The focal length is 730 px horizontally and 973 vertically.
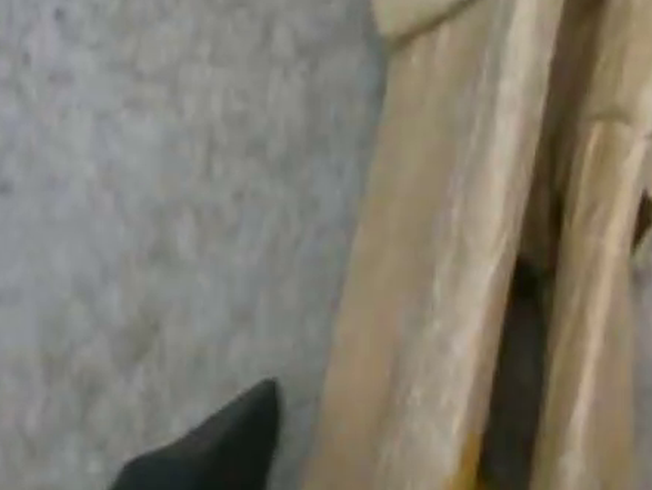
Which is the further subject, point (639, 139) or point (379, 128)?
point (379, 128)

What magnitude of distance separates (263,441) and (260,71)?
0.058m

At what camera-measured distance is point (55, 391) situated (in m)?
0.134

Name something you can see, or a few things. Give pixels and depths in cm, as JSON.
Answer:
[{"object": "paper bag", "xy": [494, 240], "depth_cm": 11.6}]

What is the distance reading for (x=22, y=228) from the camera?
144 mm

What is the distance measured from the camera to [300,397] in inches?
5.26

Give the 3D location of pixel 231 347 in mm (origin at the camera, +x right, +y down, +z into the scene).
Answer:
(-16, 14, 136)

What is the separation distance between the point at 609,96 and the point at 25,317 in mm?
105

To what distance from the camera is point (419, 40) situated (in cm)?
14.3

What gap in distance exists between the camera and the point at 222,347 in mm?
136

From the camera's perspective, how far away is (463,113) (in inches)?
4.99

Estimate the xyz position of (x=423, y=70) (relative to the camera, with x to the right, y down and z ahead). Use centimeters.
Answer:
(1.9, -2.5, 13.9)

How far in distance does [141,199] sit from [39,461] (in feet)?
0.128

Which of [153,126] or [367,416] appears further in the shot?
[153,126]

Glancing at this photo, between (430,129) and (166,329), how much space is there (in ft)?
0.179

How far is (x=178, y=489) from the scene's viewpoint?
0.326 feet

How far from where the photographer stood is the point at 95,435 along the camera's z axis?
0.433 feet
